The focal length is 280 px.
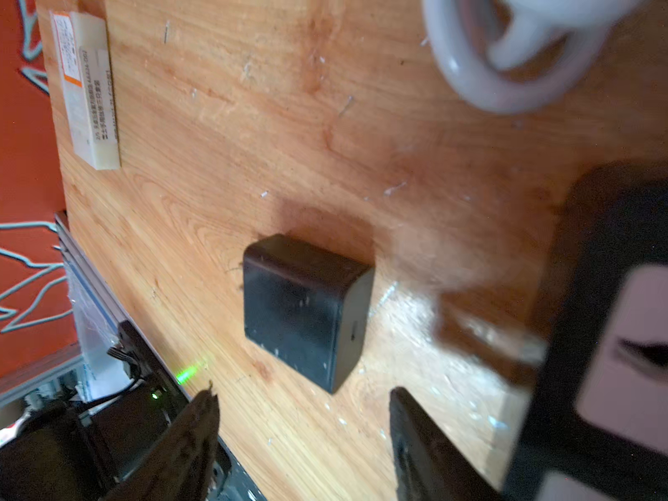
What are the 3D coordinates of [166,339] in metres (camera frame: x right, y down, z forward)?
(-0.162, 0.080, 0.255)

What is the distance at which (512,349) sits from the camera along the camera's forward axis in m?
0.099

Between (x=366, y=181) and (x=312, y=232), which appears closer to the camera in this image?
(x=366, y=181)

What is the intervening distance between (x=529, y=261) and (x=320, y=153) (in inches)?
3.10

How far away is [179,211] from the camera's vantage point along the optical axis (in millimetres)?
183

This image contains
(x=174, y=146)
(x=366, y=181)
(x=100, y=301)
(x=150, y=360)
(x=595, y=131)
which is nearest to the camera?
(x=595, y=131)

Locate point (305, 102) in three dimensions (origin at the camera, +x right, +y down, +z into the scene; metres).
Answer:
(-0.012, -0.056, 0.112)

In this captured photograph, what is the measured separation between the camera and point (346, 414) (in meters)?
0.149

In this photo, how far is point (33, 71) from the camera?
28.1 cm

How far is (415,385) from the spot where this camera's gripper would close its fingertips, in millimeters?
51

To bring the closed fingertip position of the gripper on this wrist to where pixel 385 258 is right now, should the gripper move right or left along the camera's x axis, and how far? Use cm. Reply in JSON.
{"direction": "right", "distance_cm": 3.0}

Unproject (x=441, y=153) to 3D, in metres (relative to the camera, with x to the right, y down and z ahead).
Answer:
(0.033, -0.029, 0.093)

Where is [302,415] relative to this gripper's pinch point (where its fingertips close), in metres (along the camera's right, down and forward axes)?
(-0.009, 0.044, 0.074)

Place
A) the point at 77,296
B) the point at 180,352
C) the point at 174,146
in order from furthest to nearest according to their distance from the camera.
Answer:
1. the point at 77,296
2. the point at 180,352
3. the point at 174,146

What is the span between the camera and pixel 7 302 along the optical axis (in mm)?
377

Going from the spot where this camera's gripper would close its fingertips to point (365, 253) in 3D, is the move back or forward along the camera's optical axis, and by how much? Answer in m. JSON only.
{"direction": "forward", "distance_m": 0.021}

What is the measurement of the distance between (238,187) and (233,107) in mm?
37

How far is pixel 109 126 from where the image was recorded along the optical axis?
0.196m

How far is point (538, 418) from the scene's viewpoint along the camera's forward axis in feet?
0.232

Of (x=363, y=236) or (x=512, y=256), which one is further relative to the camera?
(x=363, y=236)

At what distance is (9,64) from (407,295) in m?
0.463

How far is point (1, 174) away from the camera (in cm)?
30.1

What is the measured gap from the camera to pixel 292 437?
18.2 centimetres

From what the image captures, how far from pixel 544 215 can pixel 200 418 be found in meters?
0.114

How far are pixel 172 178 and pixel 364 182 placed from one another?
140 millimetres
